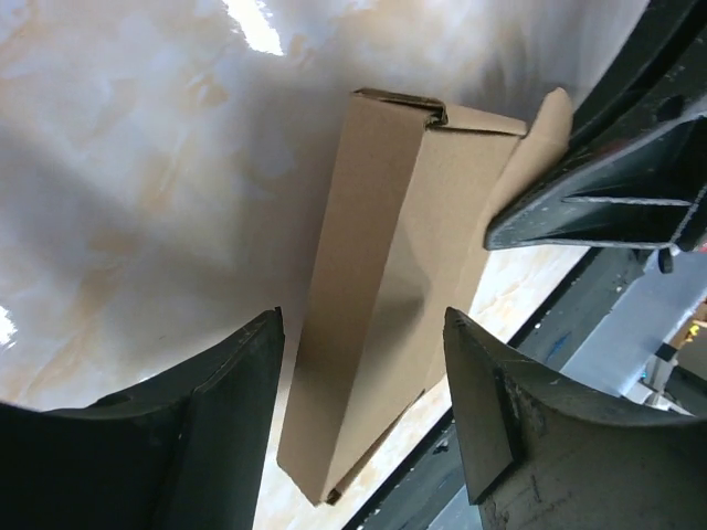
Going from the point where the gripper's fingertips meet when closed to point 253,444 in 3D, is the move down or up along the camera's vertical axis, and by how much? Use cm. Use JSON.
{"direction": "down", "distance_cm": 2.8}

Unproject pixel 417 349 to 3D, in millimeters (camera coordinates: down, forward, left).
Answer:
(32, 165, -22)

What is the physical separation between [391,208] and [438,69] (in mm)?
77

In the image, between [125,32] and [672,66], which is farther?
[672,66]

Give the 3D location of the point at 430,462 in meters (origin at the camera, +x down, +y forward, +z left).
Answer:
(0.152, 0.332, -0.055)

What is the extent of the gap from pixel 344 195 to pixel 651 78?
0.13m

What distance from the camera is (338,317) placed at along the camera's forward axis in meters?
0.12

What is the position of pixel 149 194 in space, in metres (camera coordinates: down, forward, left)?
(-0.019, 0.113, 0.055)

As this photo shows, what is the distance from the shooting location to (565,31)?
18.9 cm

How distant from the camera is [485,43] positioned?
0.535 feet

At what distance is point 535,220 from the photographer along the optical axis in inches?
7.13

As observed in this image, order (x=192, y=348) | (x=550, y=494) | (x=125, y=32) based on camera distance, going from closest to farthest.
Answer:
(x=550, y=494), (x=125, y=32), (x=192, y=348)

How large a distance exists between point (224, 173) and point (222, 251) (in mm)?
25

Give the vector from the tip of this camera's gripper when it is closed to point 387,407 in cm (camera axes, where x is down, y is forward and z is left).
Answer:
(3.4, 1.2, -1.0)

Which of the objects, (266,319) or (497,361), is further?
(266,319)

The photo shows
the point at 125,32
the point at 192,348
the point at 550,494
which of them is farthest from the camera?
the point at 192,348

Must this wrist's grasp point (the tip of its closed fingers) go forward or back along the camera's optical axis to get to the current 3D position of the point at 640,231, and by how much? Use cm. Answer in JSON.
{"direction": "forward", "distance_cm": 3.7}

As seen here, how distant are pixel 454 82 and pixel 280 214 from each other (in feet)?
0.28

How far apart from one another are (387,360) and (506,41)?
132 millimetres

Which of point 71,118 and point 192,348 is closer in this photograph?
point 71,118

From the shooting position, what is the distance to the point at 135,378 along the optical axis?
0.14 meters

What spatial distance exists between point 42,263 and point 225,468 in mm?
67

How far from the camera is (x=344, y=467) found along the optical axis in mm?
147

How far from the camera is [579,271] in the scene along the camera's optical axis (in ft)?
1.15

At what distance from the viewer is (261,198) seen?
0.13 m

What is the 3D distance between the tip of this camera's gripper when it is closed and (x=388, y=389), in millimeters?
27

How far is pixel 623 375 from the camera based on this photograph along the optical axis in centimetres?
66.3
